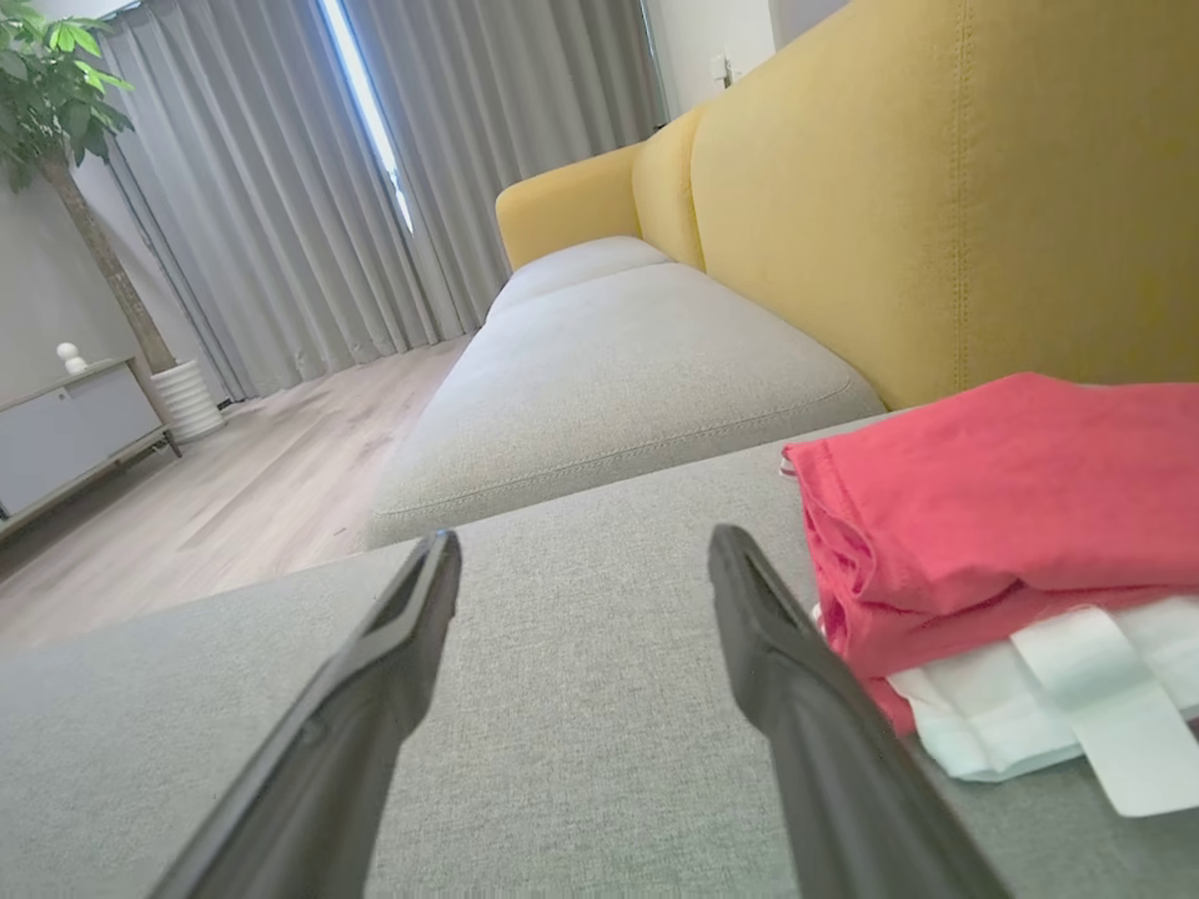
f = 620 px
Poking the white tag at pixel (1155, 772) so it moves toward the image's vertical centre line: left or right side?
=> right
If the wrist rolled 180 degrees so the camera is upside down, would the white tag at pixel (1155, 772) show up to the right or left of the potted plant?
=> left
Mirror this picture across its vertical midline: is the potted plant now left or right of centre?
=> right
